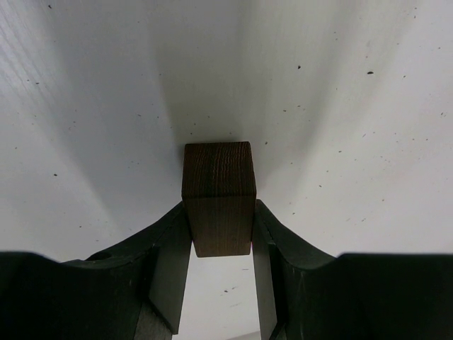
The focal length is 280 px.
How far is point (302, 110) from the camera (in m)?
0.126
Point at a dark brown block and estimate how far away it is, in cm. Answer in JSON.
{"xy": [219, 188], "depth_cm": 11.0}
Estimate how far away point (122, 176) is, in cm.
13.0
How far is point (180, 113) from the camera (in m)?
0.111
